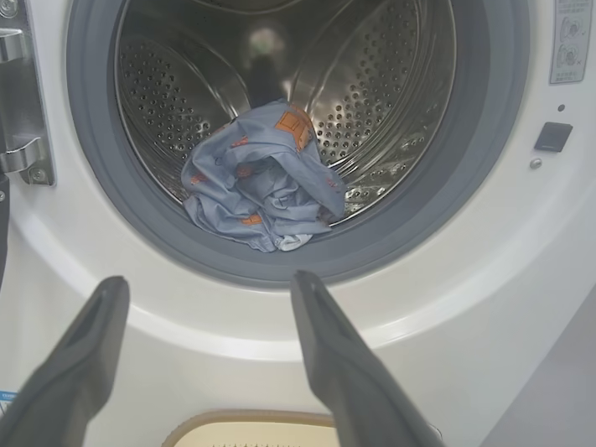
nearer to lens (the spot at [43, 345] / the spot at [427, 366])	the spot at [43, 345]
the spot at [230, 197] distance to camera	0.416 metres
distance camera to the spot at [336, 187]	0.442 metres
measured depth of the clothes near [262, 179]	0.420 metres
true distance the spot at [331, 371] to the clothes near [262, 179]	0.351 metres
the spot at [85, 48] distance from lens	0.271 metres
camera-to-spot at [331, 371] distance	0.079 metres
